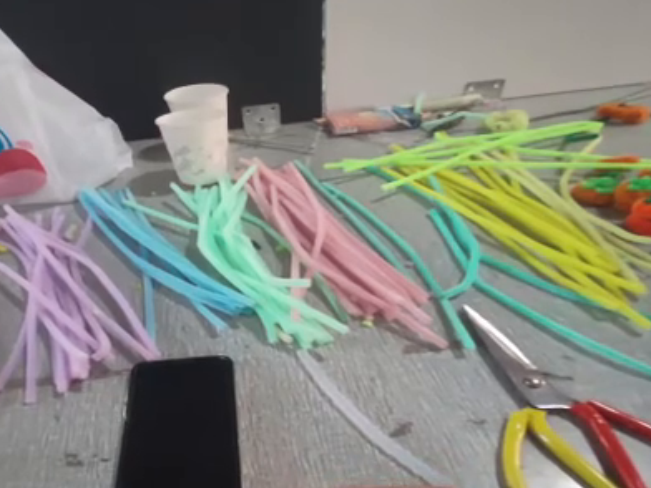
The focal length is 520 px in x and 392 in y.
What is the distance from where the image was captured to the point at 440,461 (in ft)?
0.913

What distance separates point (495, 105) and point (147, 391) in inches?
26.02

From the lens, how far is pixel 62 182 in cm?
55.3

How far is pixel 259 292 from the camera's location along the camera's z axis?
14.96 inches

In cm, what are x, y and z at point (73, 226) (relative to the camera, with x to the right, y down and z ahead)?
(-25.6, -2.5, 50.5)

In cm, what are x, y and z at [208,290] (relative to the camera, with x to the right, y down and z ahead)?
(-9.3, 4.8, 39.9)

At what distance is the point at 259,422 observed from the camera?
297 millimetres

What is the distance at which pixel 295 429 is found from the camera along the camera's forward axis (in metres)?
0.293

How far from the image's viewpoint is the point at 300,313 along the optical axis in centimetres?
35.8

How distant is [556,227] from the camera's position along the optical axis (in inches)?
18.32

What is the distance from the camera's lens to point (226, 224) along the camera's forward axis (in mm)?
463

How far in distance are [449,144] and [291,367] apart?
0.419 meters

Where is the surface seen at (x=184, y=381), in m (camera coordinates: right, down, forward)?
(-0.090, 0.116, 0.312)

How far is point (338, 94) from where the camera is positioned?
741 millimetres
